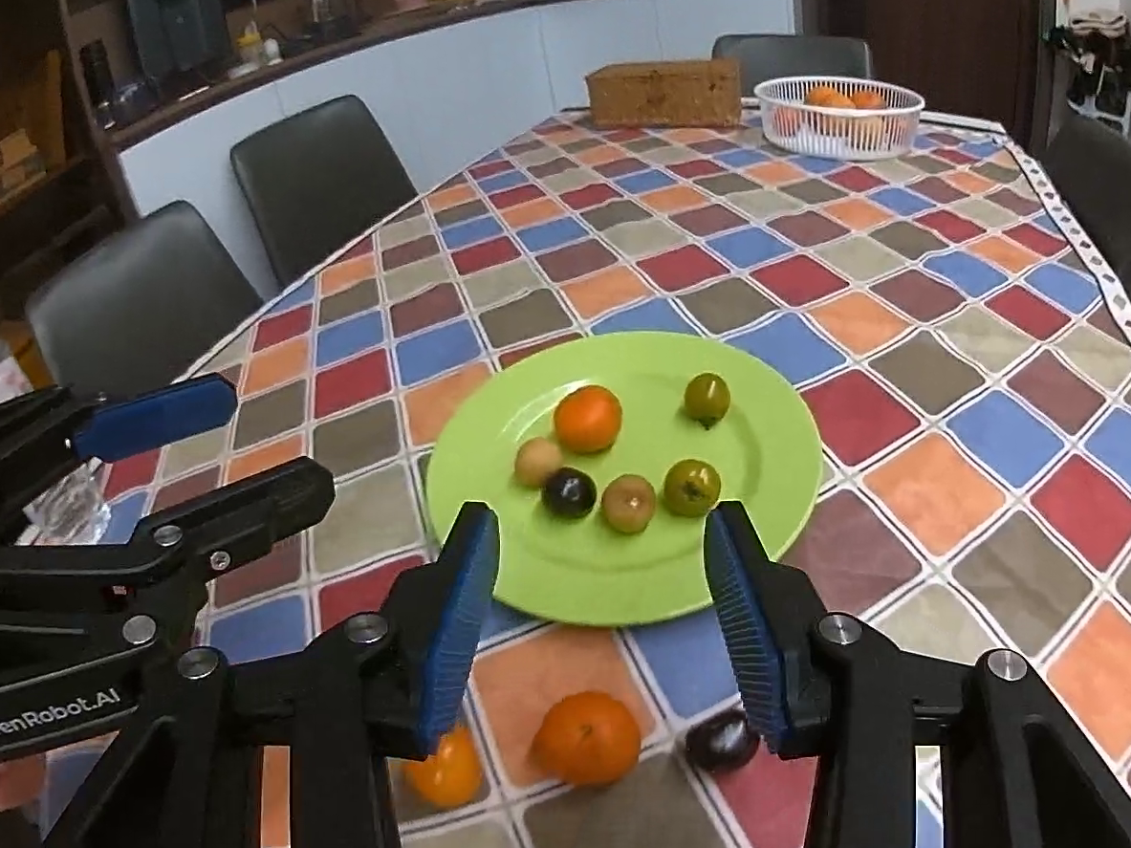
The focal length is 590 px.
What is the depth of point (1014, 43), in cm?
163.6
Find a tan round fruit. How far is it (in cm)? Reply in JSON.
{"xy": [627, 503], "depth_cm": 28.7}
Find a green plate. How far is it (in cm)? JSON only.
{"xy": [584, 573], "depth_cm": 27.3}
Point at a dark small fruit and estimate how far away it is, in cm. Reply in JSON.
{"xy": [569, 494], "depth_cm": 30.0}
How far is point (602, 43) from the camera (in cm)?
188.7
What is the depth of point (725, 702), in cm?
21.9
